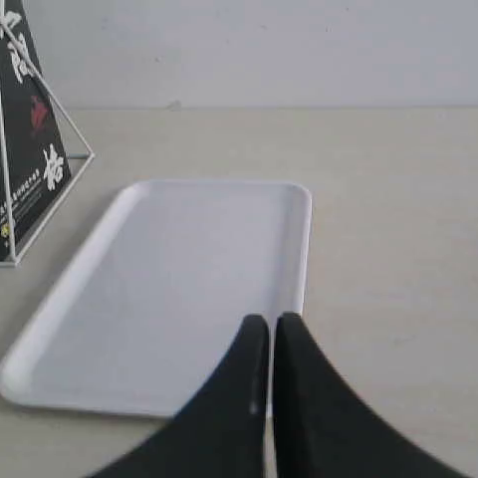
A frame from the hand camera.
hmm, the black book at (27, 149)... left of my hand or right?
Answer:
left
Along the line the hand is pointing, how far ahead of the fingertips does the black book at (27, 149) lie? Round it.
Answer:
35 centimeters
